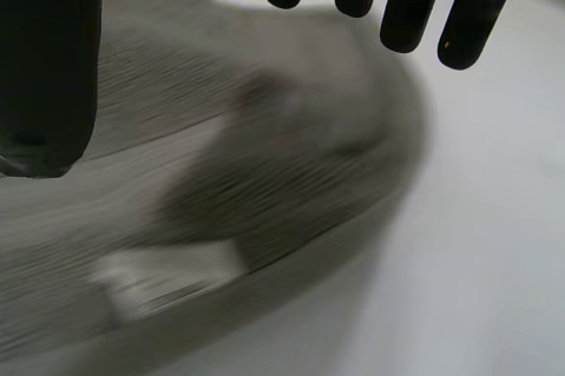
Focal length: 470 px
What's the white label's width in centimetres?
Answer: Around 2.6 centimetres
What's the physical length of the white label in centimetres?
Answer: Around 5.8 centimetres
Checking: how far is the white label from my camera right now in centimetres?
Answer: Around 19.1 centimetres
